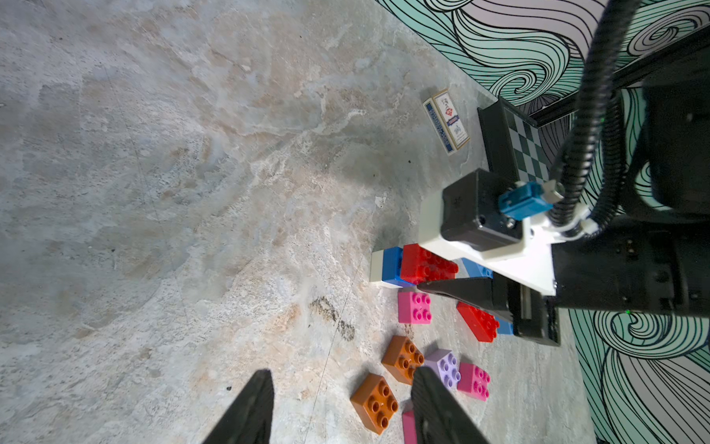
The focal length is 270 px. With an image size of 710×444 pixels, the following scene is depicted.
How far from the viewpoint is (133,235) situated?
174 millimetres

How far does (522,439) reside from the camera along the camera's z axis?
0.405 m

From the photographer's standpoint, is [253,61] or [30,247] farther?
[253,61]

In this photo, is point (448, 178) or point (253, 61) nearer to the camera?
point (253, 61)

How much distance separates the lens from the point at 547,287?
181 mm

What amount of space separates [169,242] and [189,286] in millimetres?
33

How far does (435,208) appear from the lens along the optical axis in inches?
6.57

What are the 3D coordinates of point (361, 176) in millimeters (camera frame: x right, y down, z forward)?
(6, -50, 317)

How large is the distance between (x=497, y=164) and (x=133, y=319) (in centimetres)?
59.5

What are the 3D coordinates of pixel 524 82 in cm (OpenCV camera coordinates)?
(40.2, -31.1, 66.5)

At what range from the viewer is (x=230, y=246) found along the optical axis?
210mm

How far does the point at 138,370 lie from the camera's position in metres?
0.159

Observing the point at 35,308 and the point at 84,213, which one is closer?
the point at 35,308

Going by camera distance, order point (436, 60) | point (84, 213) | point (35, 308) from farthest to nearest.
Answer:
1. point (436, 60)
2. point (84, 213)
3. point (35, 308)

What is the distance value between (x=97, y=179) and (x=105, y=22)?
0.118 meters

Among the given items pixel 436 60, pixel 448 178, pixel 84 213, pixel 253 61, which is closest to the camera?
pixel 84 213

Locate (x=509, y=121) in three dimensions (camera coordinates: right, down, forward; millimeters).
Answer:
(311, -190, 561)

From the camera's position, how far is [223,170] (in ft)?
0.725

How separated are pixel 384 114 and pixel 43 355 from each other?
1.246 ft

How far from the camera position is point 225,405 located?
18.3 cm

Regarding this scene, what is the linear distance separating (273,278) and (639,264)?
249mm

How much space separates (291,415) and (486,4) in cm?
64.2

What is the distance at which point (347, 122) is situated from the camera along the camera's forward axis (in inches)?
12.82
